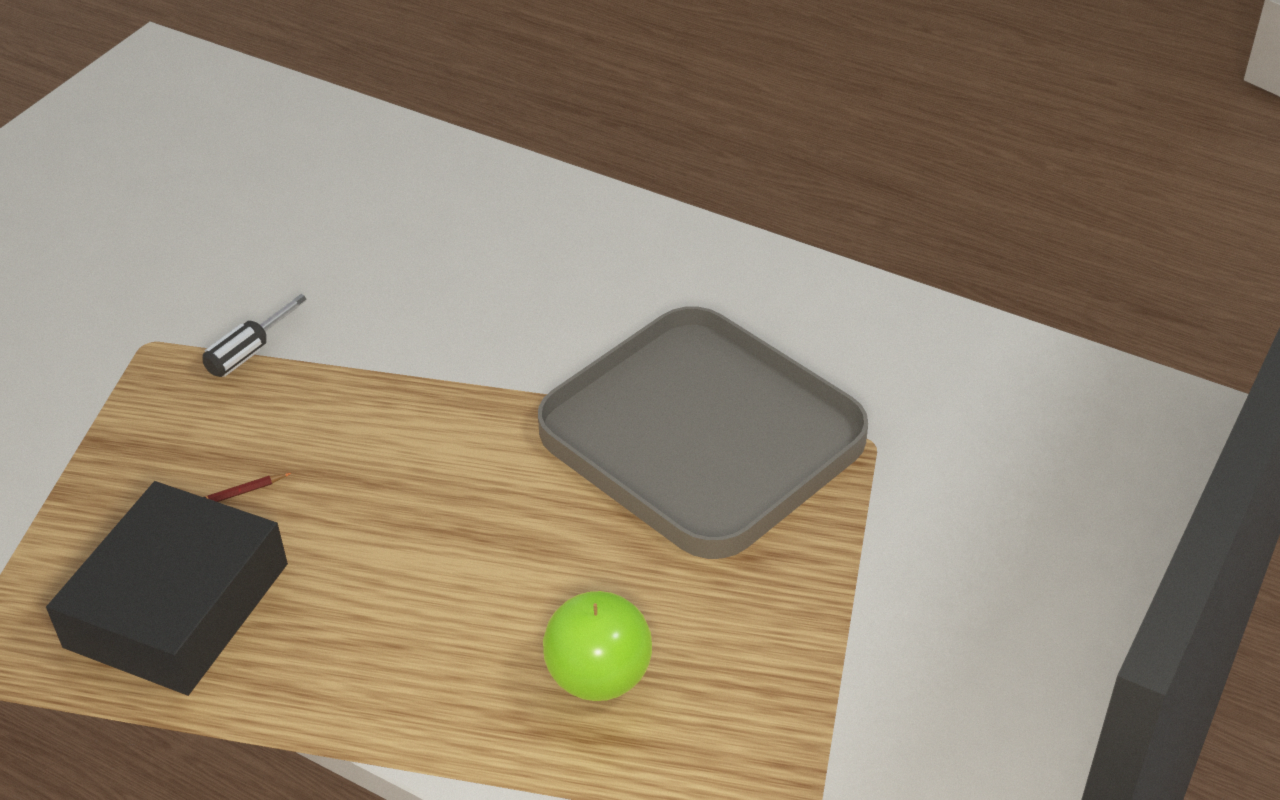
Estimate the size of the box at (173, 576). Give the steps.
True size ~ 14.0 cm
Edge pixels: (107, 664), (227, 505)
Size in the image = sqrt((227 - 107)**2 + (664 - 505)**2) = 199 px
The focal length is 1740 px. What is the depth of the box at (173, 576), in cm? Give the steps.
Distance = focal length * true size / size in the image = 1740 * 14.0 / 199 = 122.4 cm
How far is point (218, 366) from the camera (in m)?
1.419
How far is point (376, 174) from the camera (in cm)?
162.9
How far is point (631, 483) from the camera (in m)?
1.337
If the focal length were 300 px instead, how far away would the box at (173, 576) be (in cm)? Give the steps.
Distance = focal length * true size / size in the image = 300 * 14.0 / 199 = 21.1 cm
